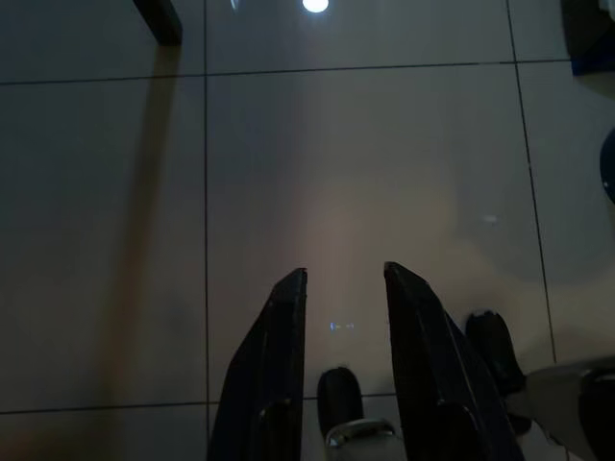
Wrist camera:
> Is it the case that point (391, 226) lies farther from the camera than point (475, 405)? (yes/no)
yes
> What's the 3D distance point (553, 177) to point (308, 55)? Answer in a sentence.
As the crow flies, point (553, 177) to point (308, 55) is 0.461 metres.
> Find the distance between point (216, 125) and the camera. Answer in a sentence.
The depth at point (216, 125) is 0.661 metres.
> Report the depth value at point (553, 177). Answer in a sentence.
Looking through the camera, point (553, 177) is about 0.653 metres away.
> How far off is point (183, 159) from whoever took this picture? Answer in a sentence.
In this image, the depth of point (183, 159) is roughly 0.653 metres.
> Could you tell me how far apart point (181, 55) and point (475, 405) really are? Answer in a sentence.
From point (181, 55) to point (475, 405) it is 0.736 metres.
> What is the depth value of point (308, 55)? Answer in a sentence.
Point (308, 55) sits 0.676 metres from the camera.
